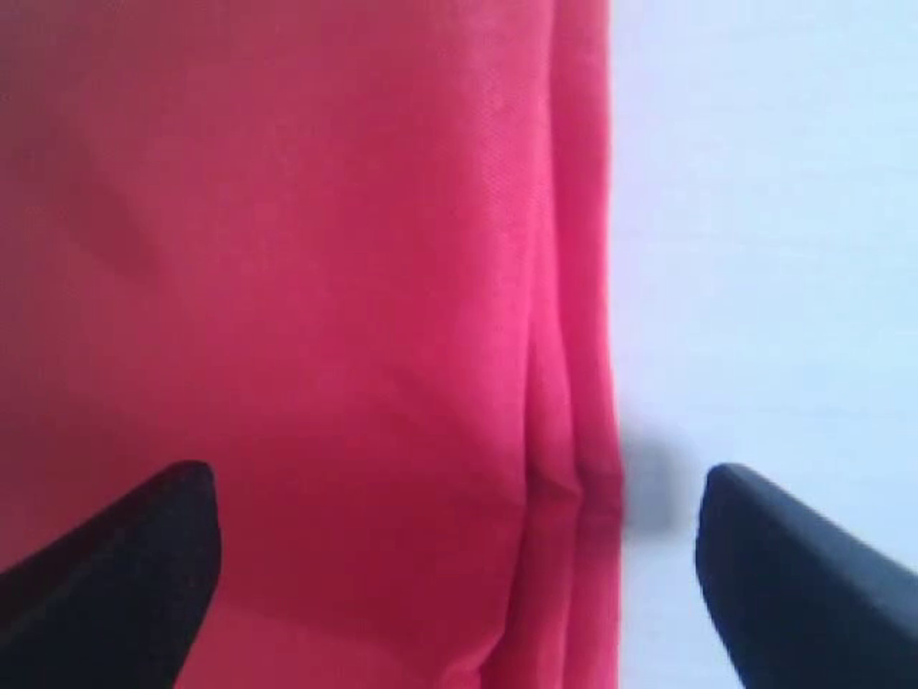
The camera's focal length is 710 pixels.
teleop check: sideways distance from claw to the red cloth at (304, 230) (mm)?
29 millimeters left.
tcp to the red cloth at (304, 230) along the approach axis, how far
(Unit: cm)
2.5 centimeters.
